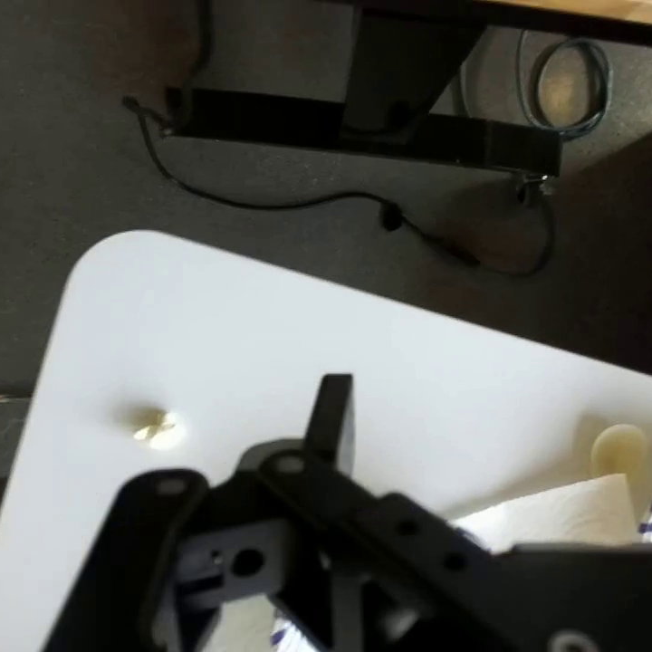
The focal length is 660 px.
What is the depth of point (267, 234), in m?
1.12
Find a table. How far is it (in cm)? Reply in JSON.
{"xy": [228, 336], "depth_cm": 40.7}
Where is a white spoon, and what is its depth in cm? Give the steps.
Pixel: (619, 448)
Edges: (592, 444), (644, 461)
Span in pixels = √((644 - 592)² + (461 - 444)²) = 55 px
Physical span ≈ 3.8 cm
Distance from the camera = focal length × physical span / span in pixels = 660 × 3.8 / 55 = 45.6 cm
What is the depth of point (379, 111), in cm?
78.7
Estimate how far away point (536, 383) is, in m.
0.43
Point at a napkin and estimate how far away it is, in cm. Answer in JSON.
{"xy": [568, 516], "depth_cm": 43.7}
